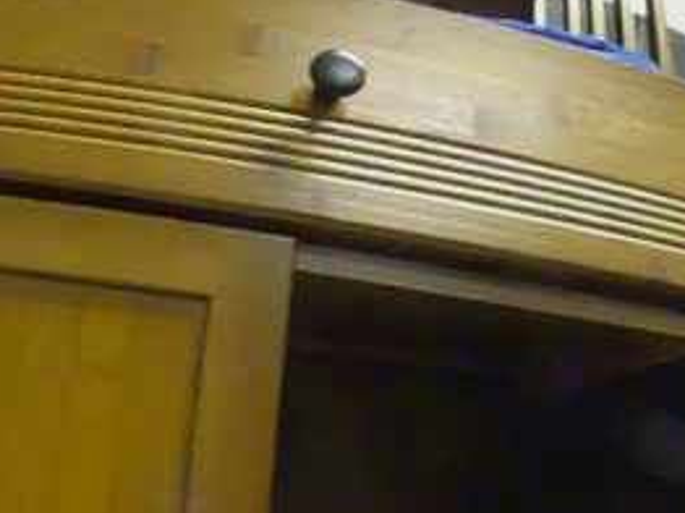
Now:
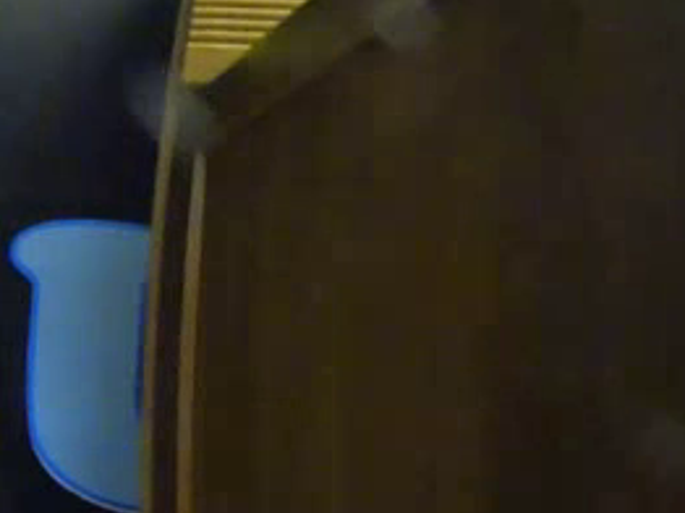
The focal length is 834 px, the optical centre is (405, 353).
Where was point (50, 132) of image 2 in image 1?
out of view
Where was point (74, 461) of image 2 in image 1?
out of view
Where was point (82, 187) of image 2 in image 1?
out of view
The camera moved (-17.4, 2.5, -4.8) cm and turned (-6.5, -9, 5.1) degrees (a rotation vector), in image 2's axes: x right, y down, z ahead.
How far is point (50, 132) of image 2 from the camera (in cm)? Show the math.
In image 1: out of view, so can't triangulate
Depth ≈ 75.5 cm
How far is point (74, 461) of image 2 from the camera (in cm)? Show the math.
In image 1: out of view, so can't triangulate
Depth ≈ 73.5 cm
